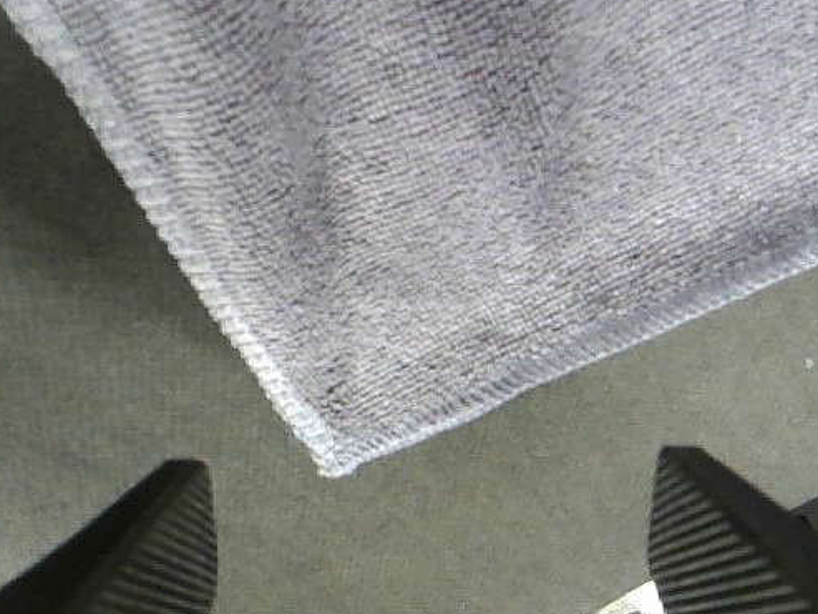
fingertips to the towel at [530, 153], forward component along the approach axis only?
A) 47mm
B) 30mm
B)
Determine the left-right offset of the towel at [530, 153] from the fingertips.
17mm right
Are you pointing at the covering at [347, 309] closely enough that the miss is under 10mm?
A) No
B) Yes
A)
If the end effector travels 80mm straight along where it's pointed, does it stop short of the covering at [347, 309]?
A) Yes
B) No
B)
